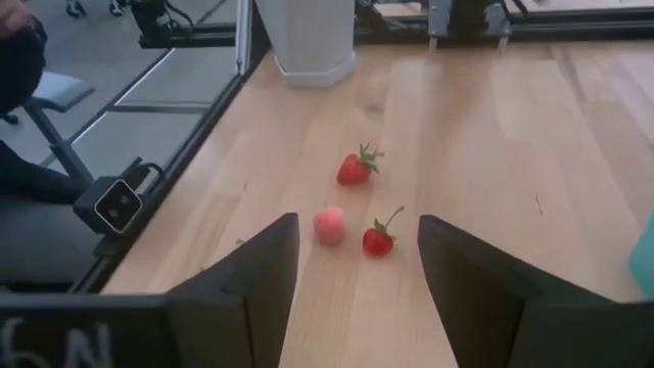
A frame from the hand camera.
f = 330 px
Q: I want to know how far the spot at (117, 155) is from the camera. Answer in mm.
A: 1906mm from the camera.
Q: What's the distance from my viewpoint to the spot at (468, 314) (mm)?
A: 76mm or so.
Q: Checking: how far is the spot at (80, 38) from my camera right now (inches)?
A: It's roughly 136.9in from the lens.
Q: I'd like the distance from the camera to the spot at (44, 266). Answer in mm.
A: It's roughly 605mm from the lens.
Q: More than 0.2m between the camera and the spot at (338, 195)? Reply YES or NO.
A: YES
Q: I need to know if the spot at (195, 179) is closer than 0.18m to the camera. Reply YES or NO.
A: NO
